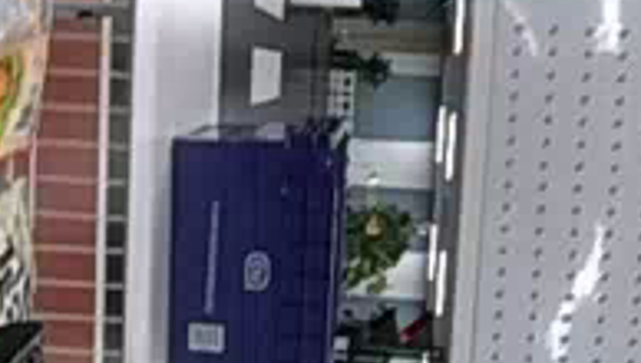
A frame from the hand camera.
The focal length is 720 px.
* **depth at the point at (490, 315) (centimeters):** 52.4
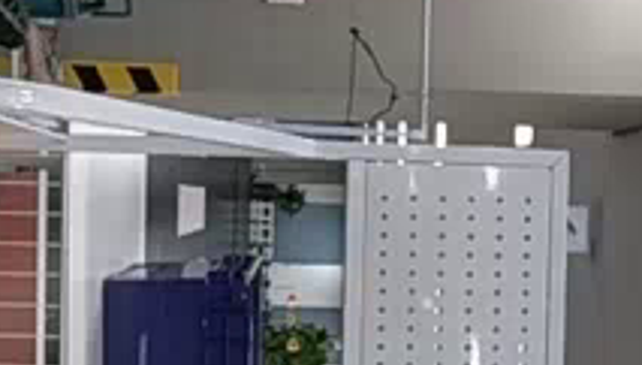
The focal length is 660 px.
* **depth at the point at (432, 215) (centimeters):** 56.4
